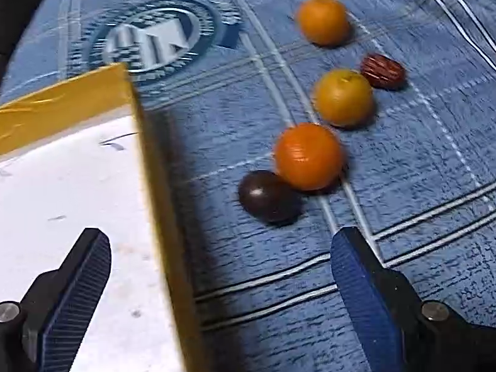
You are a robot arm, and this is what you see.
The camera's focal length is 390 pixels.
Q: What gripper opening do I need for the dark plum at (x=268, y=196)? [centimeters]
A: 2.3
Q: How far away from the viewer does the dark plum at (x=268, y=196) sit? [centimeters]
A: 18.0
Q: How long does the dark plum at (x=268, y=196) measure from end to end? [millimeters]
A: 35
